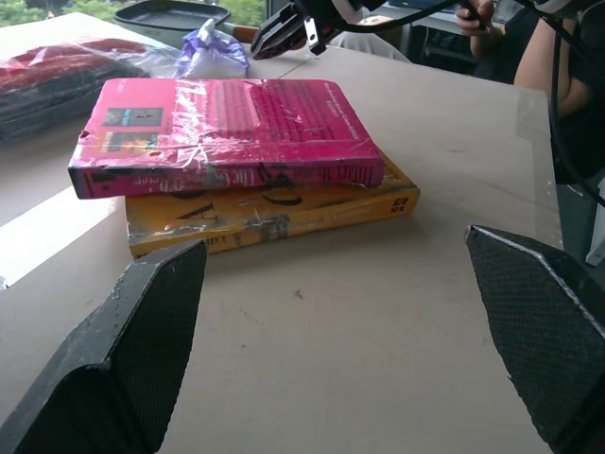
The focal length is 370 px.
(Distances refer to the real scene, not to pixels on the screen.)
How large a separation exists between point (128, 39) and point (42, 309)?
0.371m

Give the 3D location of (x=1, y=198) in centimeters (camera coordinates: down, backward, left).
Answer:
(-2.3, -27.1, 22.2)

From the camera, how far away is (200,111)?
29.9 centimetres

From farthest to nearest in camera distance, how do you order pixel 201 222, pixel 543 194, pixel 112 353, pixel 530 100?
pixel 530 100 → pixel 543 194 → pixel 201 222 → pixel 112 353

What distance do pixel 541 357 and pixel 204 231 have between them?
0.655ft

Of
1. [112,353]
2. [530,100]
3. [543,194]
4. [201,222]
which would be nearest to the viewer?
[112,353]

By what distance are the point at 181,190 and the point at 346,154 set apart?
0.120 m

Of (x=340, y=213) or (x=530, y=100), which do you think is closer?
(x=340, y=213)

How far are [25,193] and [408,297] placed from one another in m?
0.287

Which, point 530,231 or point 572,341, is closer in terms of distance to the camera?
point 572,341

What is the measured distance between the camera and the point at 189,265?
88 millimetres

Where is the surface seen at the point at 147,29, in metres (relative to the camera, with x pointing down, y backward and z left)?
(-0.307, -0.569, 0.239)

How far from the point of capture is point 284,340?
0.201m

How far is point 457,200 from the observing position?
32.0 centimetres

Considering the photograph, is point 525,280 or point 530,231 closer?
point 525,280

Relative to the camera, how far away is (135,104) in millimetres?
297

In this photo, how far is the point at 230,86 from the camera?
0.339 meters

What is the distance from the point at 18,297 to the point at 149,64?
324mm

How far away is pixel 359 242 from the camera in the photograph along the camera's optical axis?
267 mm

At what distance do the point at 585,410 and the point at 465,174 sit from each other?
0.327 m

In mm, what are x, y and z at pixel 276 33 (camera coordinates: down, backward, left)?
(-194, -367, 26)

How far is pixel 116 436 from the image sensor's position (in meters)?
0.061

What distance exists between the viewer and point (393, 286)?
238mm
